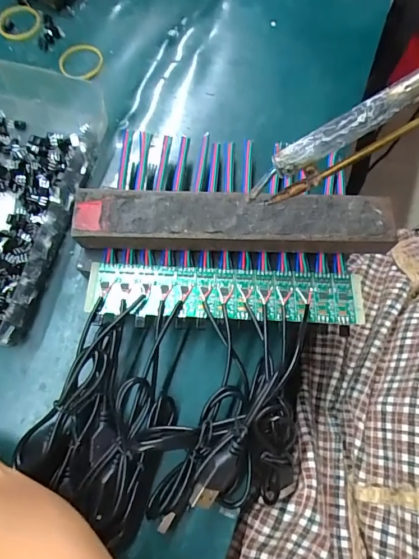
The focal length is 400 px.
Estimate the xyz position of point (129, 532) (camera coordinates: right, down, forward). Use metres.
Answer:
(-0.044, 0.139, 0.217)

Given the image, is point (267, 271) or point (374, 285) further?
point (374, 285)

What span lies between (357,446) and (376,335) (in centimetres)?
8.1

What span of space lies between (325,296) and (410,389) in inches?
3.68

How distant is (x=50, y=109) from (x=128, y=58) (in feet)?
0.241

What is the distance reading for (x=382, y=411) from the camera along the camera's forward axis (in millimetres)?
278

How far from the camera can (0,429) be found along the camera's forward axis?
233 millimetres

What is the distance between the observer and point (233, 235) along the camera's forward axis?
232 mm

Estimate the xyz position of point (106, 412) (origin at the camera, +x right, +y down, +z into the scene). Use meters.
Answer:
(-0.057, 0.074, 0.221)

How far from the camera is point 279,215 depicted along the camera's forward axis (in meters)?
0.237

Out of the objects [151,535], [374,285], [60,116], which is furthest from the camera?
[374,285]

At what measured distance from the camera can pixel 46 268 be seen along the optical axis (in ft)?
0.840

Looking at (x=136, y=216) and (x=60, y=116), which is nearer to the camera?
(x=136, y=216)

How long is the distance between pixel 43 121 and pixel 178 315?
0.663 feet

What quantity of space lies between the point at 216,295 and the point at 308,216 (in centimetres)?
7.2

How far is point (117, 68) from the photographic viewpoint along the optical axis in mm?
308

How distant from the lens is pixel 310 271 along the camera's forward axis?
0.813 feet

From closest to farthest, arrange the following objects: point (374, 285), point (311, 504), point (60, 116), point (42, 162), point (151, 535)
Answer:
point (151, 535) → point (311, 504) → point (42, 162) → point (60, 116) → point (374, 285)

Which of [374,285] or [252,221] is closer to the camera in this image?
[252,221]

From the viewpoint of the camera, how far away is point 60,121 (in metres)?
0.309

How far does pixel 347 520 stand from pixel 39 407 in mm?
210

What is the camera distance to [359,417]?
0.277m

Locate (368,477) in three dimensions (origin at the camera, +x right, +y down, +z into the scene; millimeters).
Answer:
(107, 133, 266)
